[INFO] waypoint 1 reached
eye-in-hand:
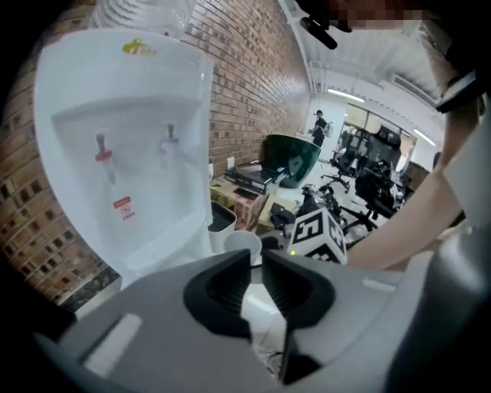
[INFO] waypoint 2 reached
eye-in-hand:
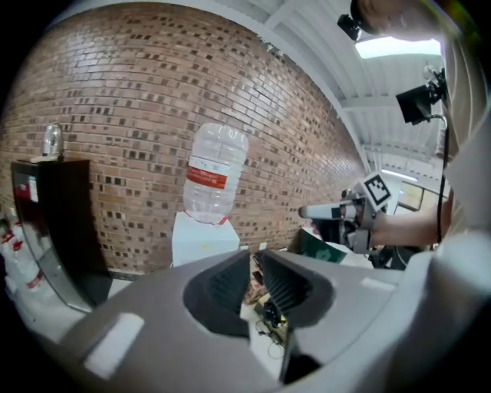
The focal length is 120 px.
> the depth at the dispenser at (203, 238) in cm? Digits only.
45.3
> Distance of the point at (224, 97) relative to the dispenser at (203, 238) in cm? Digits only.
87.6
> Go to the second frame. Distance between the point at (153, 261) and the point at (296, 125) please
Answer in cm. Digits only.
179.6
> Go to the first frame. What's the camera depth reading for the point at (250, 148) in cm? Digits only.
120.2
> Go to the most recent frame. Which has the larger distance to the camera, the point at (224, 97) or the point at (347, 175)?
point at (347, 175)
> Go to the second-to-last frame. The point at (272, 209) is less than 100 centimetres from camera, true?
Yep
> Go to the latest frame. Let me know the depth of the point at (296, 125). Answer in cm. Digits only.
101.5
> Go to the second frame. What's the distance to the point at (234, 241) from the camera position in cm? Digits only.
52.4
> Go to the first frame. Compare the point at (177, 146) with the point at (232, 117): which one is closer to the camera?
point at (177, 146)
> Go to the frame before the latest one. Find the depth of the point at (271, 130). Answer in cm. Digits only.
147.6
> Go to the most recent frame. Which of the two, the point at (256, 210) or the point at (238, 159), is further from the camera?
point at (256, 210)
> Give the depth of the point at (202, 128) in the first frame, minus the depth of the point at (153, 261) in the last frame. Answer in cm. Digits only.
-49.8
